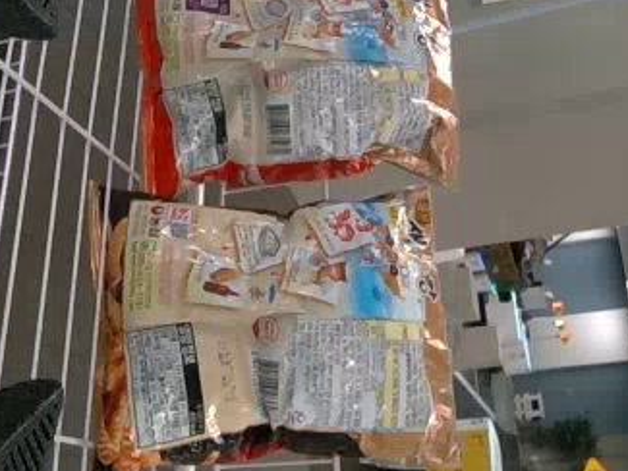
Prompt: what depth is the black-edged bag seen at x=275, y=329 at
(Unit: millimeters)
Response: About 408 mm.

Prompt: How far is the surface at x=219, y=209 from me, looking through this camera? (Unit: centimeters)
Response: About 45.1 cm.

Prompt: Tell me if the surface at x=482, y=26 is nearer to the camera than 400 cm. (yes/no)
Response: Yes.

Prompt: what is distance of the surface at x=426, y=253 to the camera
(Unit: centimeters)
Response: About 46.3 cm.

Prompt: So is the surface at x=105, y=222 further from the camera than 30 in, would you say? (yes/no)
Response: No.

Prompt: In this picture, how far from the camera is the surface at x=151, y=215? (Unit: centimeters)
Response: About 43.6 cm.

